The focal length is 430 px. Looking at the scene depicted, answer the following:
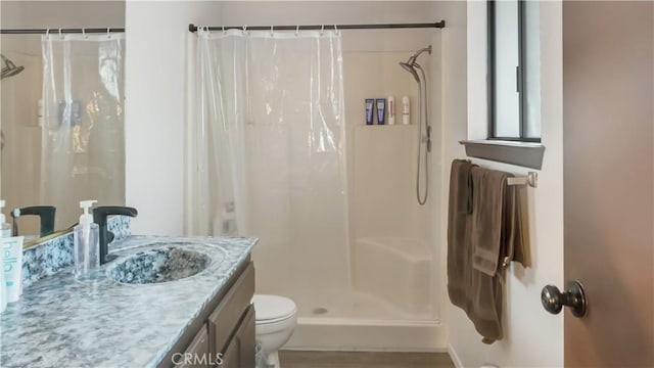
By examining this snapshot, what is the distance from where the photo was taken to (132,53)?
1.80 m

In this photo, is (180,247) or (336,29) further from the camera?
(336,29)

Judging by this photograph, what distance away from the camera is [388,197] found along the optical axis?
3.24 metres

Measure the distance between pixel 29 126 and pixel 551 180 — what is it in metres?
1.60

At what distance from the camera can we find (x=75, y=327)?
90cm

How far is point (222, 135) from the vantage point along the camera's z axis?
8.55 ft

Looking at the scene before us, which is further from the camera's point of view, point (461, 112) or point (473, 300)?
point (461, 112)

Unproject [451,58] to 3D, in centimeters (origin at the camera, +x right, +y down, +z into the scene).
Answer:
(72, -72, 246)

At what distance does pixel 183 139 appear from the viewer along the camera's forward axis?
2.54m

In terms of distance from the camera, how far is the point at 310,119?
8.61 ft

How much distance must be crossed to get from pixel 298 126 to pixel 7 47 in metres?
1.60

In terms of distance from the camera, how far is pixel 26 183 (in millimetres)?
1290

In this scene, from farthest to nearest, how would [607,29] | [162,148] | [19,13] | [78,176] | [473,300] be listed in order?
1. [162,148]
2. [473,300]
3. [78,176]
4. [19,13]
5. [607,29]

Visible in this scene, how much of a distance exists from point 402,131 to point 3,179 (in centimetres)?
247

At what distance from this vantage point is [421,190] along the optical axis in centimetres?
309

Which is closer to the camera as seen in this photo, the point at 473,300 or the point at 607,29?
the point at 607,29

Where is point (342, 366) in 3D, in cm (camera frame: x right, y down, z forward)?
(9, 105, 246)

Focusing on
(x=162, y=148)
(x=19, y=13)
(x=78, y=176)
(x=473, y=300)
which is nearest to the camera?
(x=19, y=13)

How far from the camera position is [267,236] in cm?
277

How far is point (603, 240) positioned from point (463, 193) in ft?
4.20

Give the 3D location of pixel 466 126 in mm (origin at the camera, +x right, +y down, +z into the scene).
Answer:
(715, -296, 2188)

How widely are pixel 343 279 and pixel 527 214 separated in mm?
1517

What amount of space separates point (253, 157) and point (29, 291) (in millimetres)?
1626
